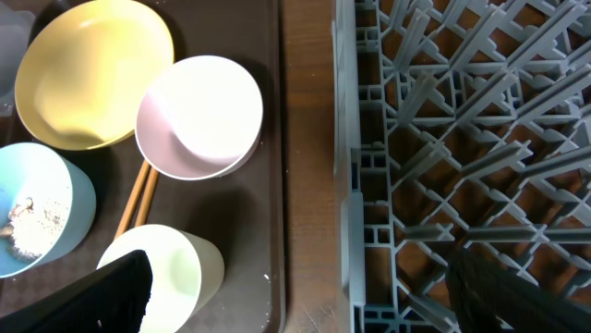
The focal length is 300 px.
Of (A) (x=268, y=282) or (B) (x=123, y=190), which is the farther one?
(B) (x=123, y=190)

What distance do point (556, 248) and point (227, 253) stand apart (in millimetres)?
277

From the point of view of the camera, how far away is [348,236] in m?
0.175

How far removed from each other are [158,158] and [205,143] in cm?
5.0

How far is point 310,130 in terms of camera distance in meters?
0.301

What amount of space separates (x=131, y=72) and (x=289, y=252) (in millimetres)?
264

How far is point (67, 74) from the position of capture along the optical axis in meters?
0.344

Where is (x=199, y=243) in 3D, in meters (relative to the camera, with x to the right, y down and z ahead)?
(-0.071, 0.060, 0.228)

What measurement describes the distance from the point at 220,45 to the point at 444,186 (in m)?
0.273

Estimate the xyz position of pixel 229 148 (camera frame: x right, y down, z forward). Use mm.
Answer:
(-63, -17, 299)

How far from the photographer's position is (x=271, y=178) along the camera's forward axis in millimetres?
291

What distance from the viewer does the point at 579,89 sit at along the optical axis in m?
0.210

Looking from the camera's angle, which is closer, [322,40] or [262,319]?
[262,319]

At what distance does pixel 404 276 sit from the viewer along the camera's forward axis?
0.842 ft

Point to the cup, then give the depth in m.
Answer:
[167,268], 0.197 m

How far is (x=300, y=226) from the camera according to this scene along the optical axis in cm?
27.9

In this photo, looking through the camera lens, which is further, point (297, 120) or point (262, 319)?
point (297, 120)

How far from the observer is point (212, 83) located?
0.961 ft
